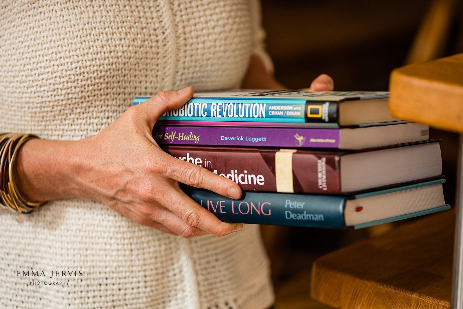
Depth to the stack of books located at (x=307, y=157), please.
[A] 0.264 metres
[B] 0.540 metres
[B]
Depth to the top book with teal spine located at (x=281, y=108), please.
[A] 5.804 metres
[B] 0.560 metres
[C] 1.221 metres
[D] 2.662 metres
[B]
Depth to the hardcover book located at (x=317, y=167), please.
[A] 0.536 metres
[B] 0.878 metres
[A]
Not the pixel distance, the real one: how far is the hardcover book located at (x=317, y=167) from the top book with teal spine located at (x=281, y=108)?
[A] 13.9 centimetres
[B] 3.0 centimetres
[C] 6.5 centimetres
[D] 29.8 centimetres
[C]
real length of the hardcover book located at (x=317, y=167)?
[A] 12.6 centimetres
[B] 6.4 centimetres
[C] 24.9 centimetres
[C]
